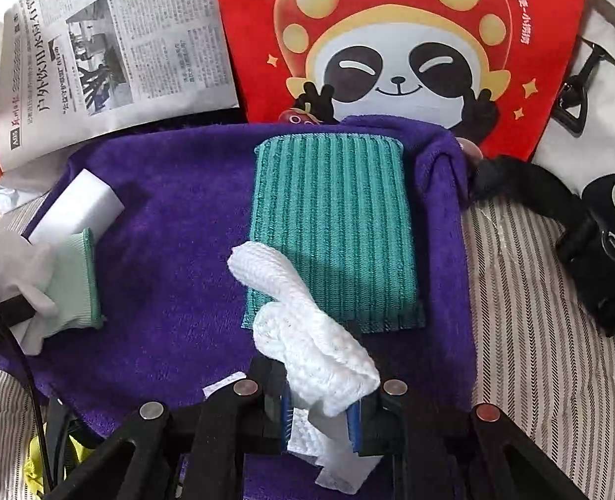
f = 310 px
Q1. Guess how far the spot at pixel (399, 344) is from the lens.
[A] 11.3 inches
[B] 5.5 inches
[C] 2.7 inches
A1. B

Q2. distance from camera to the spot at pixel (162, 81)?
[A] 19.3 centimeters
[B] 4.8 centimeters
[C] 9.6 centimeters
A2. A

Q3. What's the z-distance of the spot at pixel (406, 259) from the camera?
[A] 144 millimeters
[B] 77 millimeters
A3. A

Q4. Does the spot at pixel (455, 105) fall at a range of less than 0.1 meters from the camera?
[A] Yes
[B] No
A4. B

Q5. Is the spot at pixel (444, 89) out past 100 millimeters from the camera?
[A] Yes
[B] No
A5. A

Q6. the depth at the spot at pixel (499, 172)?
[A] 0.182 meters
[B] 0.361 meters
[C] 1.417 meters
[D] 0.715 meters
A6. A

